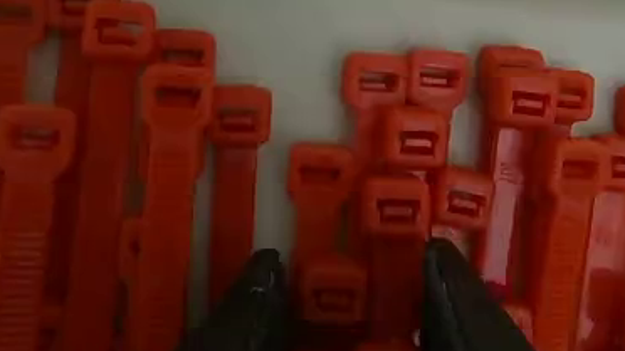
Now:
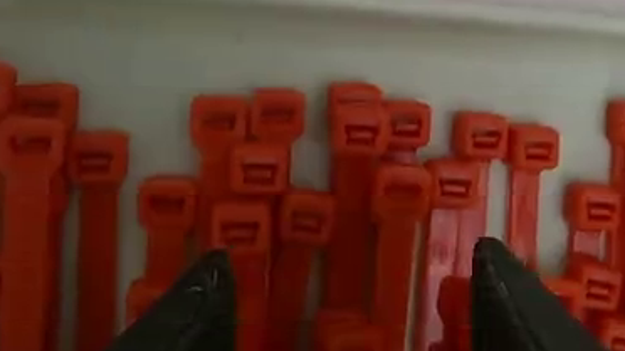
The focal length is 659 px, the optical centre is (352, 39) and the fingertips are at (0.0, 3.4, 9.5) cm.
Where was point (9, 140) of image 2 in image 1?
[154, 90]
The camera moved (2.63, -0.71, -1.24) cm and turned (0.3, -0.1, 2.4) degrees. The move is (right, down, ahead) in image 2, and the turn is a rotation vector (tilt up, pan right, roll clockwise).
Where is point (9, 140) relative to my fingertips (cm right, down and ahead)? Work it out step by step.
In image 1: (154, 90)
Lens distortion: small
Without the rotation = (154, 90) rotated by (-0.3, 0.1, -2.4) degrees = (158, 102)
Shift in x = 158 − 9 = 149 px
Pixels from centre = 158 − 352 = -194 px
Depth = (focal length × move right − pixels from centre × move ahead) ÷ shift = (659 × 2.63 − (-194) × (-1.24)) ÷ 149 = (1733.17 − 240.56) ÷ 149 = 1492.61 ÷ 149 = 10.0 cm
Right of the camera = (x − centre x) × depth ÷ focal length = (9 − 352) × 10.0 ÷ 659 = -5.2 cm
Down from the camera = (y − centre y) × depth ÷ focal length = (140 − 39) × 10.0 ÷ 659 = 1.5 cm
Offset = (right, down, depth) − fingertips = (-5.2, 1.5, 10.0) − (0.0, 3.4, 9.5) = (-5.2, -1.9, 0.5) cm
Between the fingers? no
